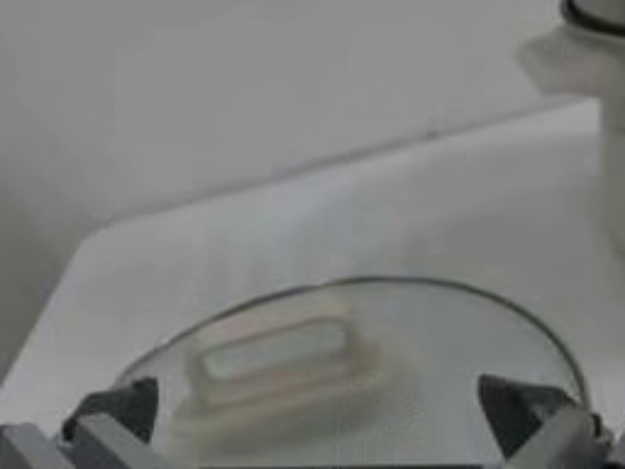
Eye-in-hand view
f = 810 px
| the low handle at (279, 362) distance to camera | 39 cm |
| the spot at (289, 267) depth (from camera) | 59 cm |
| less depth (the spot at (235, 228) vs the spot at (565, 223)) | The spot at (565, 223) |
